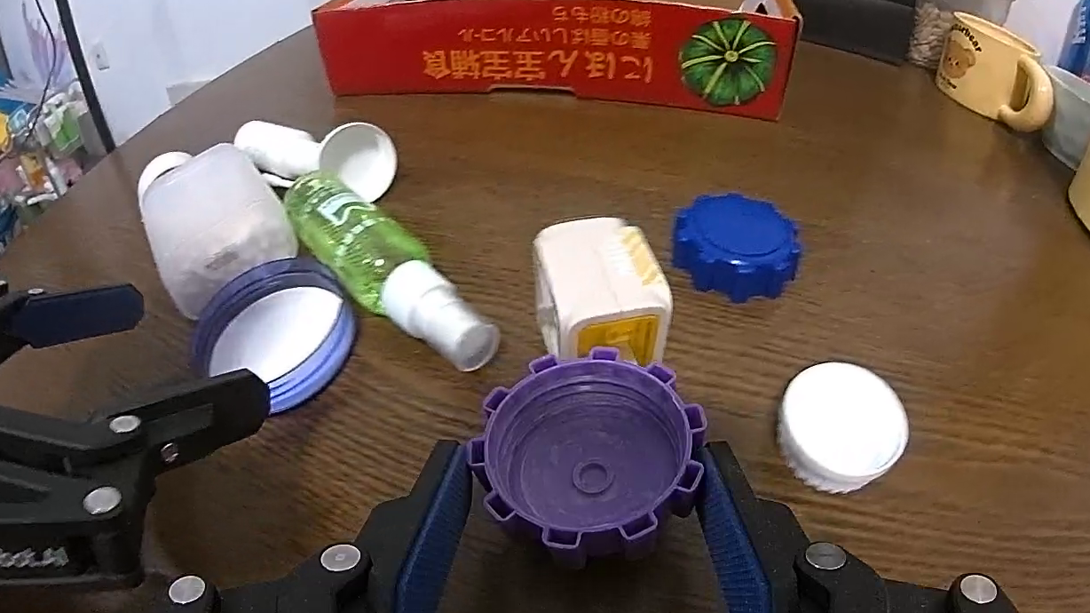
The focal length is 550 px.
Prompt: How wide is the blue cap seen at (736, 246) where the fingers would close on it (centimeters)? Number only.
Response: 5.2

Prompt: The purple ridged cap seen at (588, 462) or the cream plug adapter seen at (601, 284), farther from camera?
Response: cream plug adapter

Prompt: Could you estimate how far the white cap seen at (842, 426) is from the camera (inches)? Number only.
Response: 5.6

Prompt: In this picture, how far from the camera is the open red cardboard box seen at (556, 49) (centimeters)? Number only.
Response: 30.5

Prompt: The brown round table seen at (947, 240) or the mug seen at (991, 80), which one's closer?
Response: brown round table

